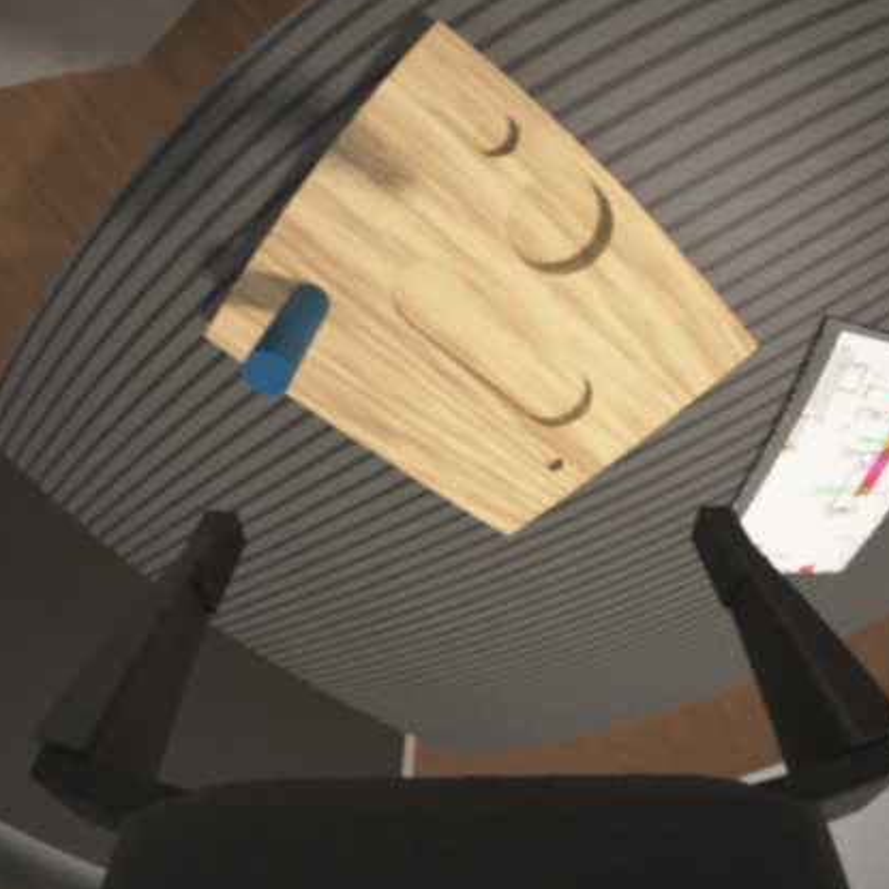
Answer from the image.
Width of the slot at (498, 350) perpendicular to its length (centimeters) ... 4 cm
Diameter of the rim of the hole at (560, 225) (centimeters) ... 5 cm
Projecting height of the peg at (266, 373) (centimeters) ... 6 cm
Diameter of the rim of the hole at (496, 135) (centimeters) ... 2 cm
